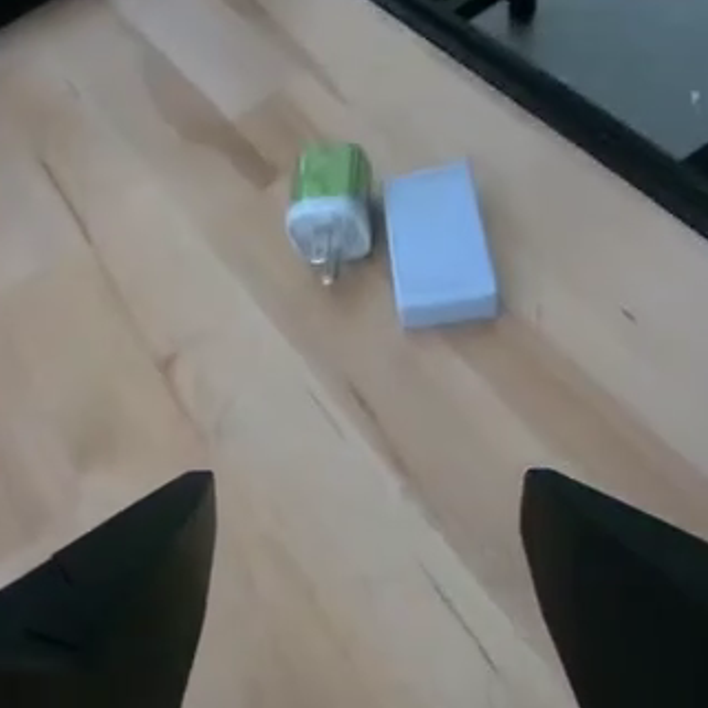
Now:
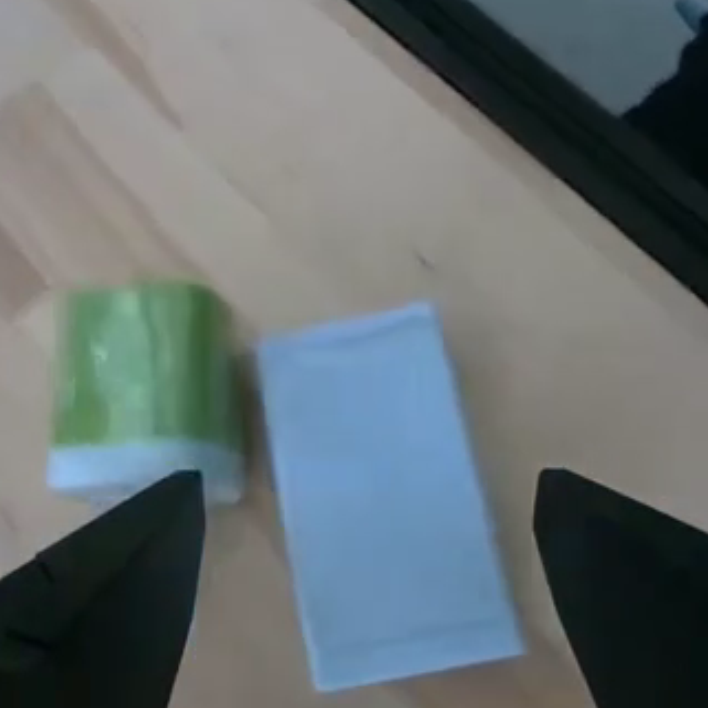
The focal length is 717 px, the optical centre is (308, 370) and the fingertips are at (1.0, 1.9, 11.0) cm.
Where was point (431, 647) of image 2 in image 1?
[452, 288]
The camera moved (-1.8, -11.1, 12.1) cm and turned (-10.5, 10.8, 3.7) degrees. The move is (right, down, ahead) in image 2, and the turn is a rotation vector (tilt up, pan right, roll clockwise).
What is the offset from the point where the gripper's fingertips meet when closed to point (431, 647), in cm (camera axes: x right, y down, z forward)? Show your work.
In image 1: (452, 288)
Lens distortion: small
Without the rotation = (452, 288) rotated by (10.5, -10.8, -3.7) degrees = (308, 148)
Parallax in y = 148 - 647 = -499 px
Pixels from centre = 148 - 370 = -222 px
Depth = (focal length · move down - pixels from centre · move ahead) / parallax = (717 · (-11.1) - (-222) · 12.1) / (-499) = (-7958.7 - (-2686.2)) / (-499) = -5272.5 / (-499) = 10.6 cm
Right of the camera = (x - centre x) · depth / focal length = (431 - 308) · 10.6 / 717 = 1.8 cm
Down from the camera = (y - centre y) · depth / focal length = (647 - 370) · 10.6 / 717 = 4.1 cm
From the fingertips = (right, down, depth) - fingertips = (1.8, 4.1, 10.6) - (1.0, 1.9, 11.0) = (0.8, 2.2, -0.4) cm
If I closed now, would that point be between the fingertips? no
